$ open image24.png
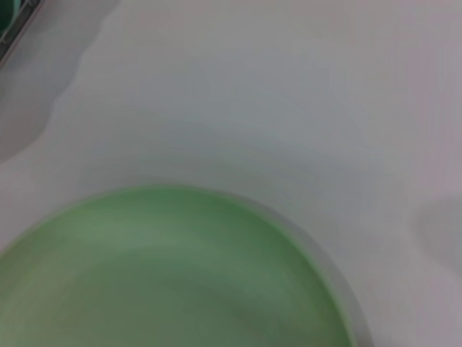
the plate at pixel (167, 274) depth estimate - 222 mm
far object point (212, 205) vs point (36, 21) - point (36, 21)
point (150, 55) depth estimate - 295 mm
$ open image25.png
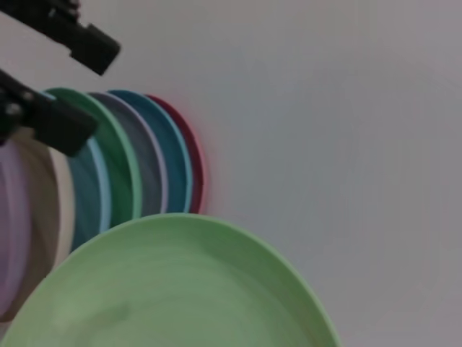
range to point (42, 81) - 577 mm
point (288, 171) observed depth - 433 mm
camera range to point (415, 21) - 378 mm
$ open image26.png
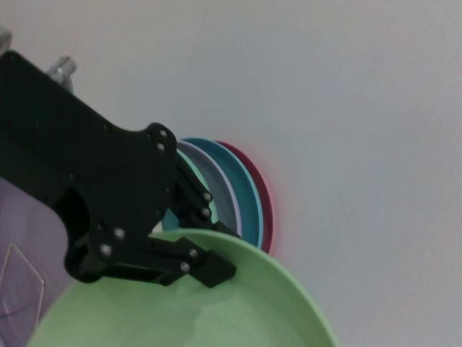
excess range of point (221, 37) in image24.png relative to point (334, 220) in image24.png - 69 mm
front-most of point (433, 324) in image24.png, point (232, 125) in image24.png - point (433, 324) in image24.png
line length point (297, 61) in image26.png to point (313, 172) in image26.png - 125 mm
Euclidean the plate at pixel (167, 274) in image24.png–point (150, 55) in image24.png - 151 mm
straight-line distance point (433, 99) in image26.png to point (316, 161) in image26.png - 127 mm
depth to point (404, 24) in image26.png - 428 mm
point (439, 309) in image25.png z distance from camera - 376 mm
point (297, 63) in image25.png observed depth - 429 mm
